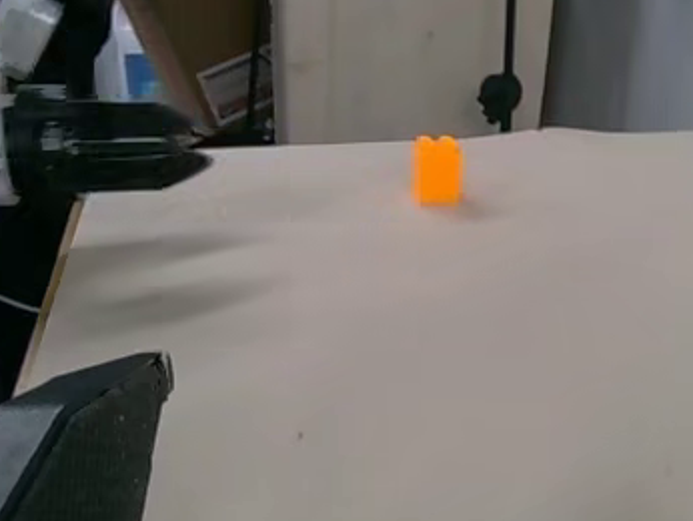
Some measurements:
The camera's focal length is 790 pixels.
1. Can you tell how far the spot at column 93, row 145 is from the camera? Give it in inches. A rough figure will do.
16
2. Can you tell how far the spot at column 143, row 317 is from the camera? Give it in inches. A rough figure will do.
16
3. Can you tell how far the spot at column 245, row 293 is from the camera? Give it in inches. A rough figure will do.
17
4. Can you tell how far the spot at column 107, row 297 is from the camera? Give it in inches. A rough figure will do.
17
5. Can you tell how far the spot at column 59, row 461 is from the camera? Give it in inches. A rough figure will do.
3
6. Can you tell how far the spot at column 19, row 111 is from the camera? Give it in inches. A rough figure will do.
16
